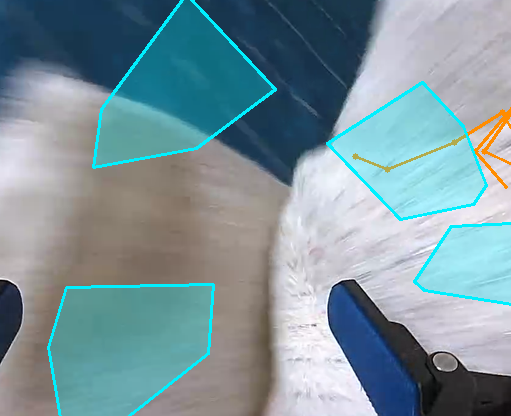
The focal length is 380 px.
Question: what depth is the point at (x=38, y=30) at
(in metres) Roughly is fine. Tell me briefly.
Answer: Somewhere near 0.18 m.

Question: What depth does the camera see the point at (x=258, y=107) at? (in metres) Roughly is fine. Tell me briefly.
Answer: Roughly 0.27 m from the viewpoint.

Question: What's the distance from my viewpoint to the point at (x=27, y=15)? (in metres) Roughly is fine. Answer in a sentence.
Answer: I'd estimate 0.17 m.

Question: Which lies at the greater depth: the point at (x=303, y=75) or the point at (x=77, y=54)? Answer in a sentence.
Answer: The point at (x=303, y=75) is more distant.

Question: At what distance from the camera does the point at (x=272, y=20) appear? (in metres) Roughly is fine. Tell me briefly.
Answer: About 0.30 m from the camera.

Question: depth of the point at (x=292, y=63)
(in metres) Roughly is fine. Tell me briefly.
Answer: About 0.30 m from the camera.

